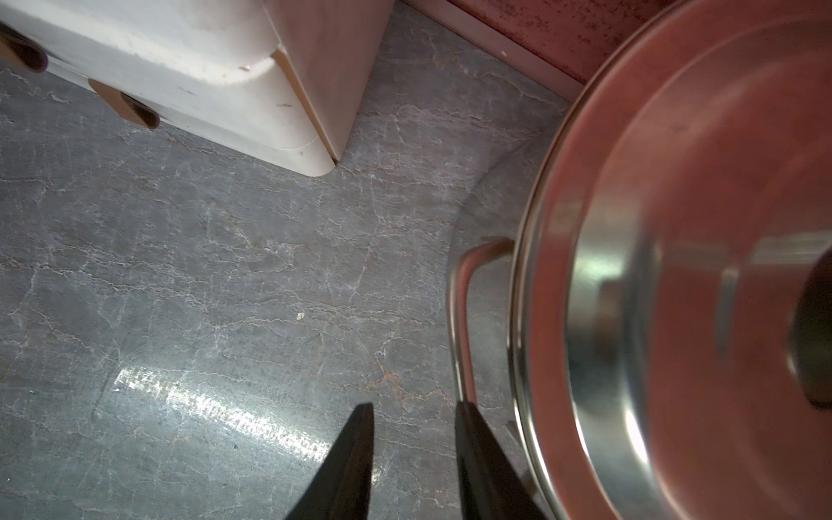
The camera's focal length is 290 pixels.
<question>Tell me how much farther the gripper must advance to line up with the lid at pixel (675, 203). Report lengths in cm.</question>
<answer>4 centimeters.</answer>
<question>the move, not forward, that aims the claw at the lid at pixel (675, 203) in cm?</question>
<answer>Right: 9 centimeters and up: 6 centimeters.</answer>
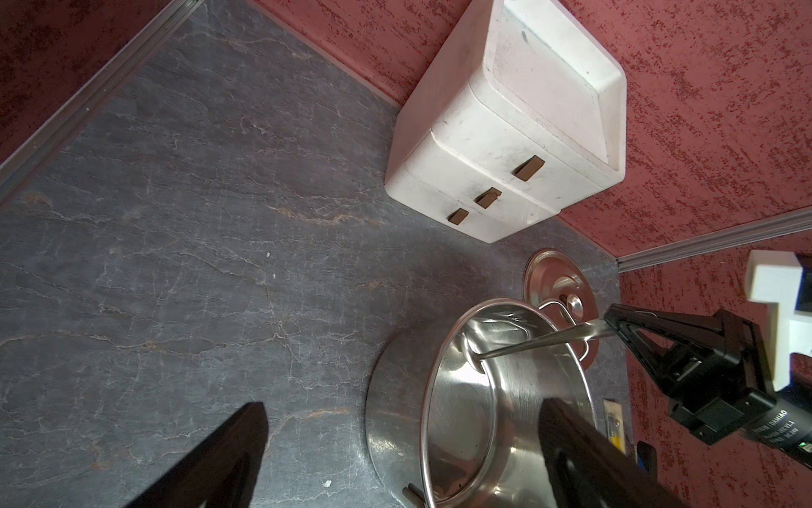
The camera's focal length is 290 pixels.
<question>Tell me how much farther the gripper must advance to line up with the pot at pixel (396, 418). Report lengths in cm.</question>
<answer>14 centimeters.</answer>
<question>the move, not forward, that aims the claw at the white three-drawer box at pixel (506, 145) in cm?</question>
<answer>Right: 13 centimeters and up: 4 centimeters.</answer>
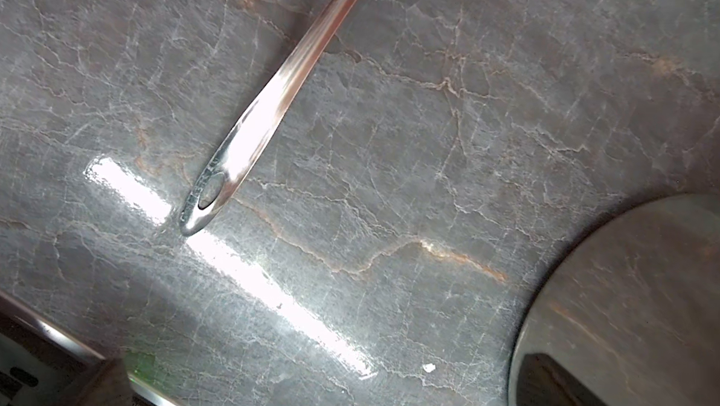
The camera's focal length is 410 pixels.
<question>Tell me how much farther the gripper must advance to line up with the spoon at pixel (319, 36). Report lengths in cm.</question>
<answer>16 centimeters.</answer>
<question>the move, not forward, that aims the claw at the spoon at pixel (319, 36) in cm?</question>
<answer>Left: 0 centimeters and up: 4 centimeters.</answer>
